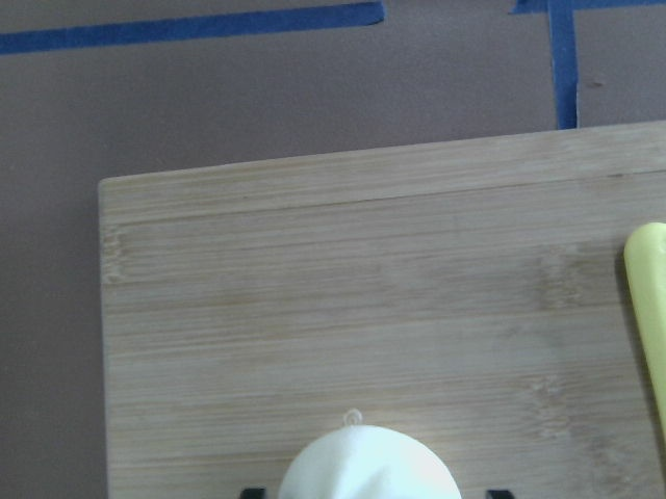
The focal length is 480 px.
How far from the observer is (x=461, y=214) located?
177mm

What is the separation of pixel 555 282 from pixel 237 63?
0.509 feet

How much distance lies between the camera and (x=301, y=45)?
205 mm

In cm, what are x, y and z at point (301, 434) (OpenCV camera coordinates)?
(-1.2, 6.8, 17.4)

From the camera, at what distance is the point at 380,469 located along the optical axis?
13.7 cm

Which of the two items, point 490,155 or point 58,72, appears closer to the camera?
point 490,155

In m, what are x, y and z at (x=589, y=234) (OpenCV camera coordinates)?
(0.093, -0.005, 0.173)

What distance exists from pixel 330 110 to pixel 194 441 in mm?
141

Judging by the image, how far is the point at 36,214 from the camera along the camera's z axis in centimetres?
20.6

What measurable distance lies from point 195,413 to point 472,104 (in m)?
0.163

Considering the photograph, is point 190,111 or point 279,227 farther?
point 190,111

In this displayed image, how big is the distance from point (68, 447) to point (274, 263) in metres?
0.116

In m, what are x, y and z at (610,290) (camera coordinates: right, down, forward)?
(0.099, 0.015, 0.171)

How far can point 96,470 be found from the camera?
0.193m

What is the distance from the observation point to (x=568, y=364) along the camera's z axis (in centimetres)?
16.9

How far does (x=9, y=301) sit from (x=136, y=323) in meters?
0.066

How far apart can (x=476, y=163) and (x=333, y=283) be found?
0.069 meters

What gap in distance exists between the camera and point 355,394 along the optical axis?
0.571ft

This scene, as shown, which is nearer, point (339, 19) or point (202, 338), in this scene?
point (202, 338)

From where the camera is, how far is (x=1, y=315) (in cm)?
20.3

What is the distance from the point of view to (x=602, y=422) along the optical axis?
16.7 cm
